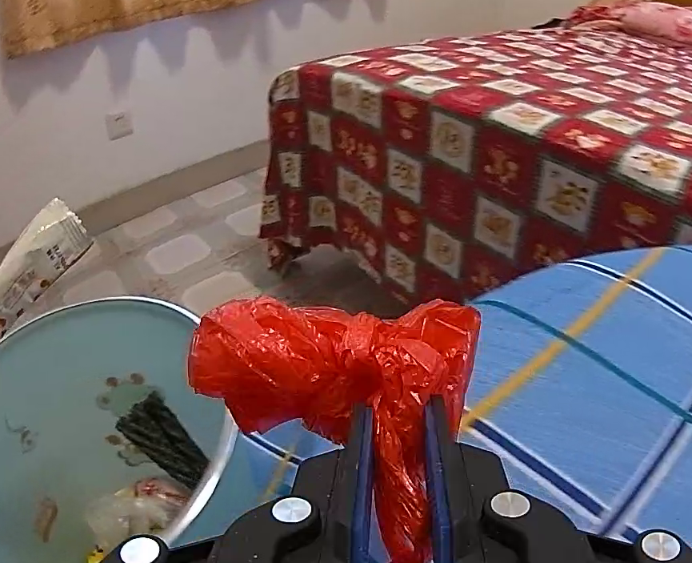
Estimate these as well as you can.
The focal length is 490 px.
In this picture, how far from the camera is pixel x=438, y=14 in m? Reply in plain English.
Looking through the camera, pixel x=438, y=14 is about 2.23 m away.
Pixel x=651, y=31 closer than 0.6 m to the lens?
Nope.
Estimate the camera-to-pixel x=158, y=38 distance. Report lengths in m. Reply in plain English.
In this image, the depth of pixel x=158, y=38 is roughly 1.48 m.
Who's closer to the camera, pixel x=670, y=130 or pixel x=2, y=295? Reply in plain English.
In the comparison between pixel x=670, y=130 and pixel x=2, y=295, the closer to the camera is pixel x=2, y=295.
